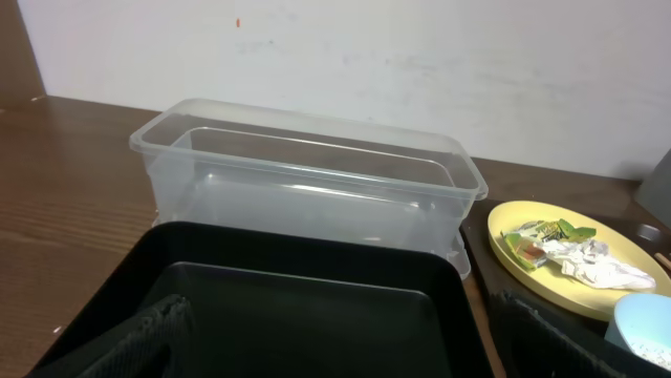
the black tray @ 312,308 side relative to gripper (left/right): left
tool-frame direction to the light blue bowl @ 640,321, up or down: down
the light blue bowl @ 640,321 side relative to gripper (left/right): right
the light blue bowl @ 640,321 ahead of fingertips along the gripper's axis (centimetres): 14.0
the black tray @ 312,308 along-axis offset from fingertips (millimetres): 148
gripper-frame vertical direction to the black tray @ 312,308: down
